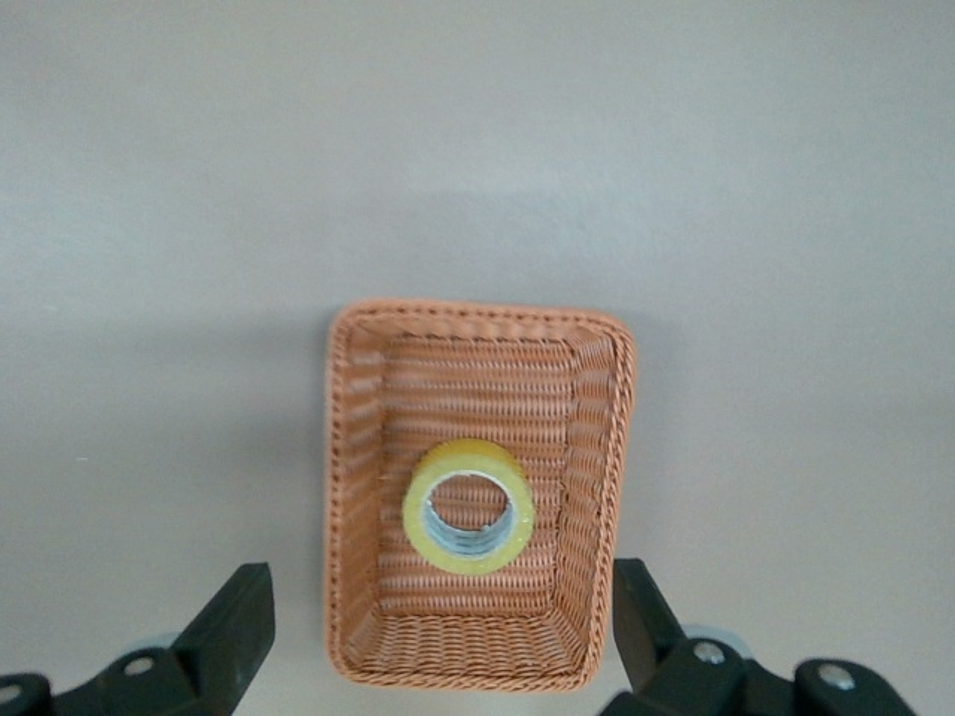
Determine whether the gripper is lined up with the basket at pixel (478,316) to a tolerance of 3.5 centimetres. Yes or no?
No
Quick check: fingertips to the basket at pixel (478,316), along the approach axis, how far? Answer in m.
0.308
